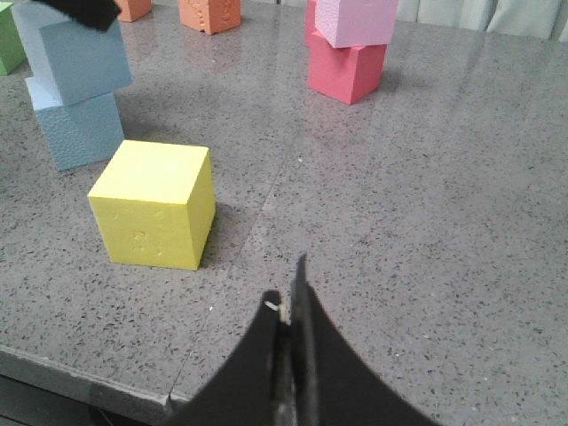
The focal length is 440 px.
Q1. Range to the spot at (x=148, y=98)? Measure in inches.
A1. 18.6 in

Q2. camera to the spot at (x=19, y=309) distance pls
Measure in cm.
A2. 27.4 cm

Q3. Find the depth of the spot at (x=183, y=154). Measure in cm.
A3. 29.6 cm

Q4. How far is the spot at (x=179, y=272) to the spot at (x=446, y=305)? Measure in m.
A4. 0.179 m

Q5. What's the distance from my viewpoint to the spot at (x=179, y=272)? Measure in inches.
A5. 11.8 in

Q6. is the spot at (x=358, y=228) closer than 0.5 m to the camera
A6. yes

